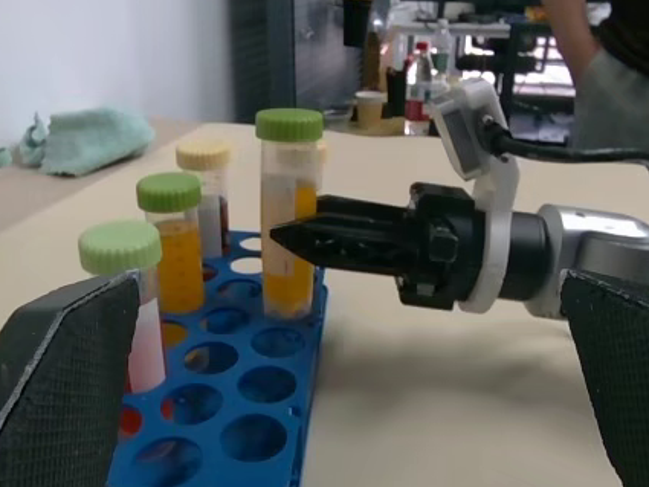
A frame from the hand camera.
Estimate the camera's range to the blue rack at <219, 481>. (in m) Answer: 0.227 metres
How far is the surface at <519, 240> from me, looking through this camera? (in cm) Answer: 30.9 centimetres
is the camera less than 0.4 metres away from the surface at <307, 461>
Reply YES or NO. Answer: YES
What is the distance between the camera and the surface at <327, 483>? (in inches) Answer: 11.2 inches
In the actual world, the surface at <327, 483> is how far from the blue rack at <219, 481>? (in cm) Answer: 7.4 centimetres
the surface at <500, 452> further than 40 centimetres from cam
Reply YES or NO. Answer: NO
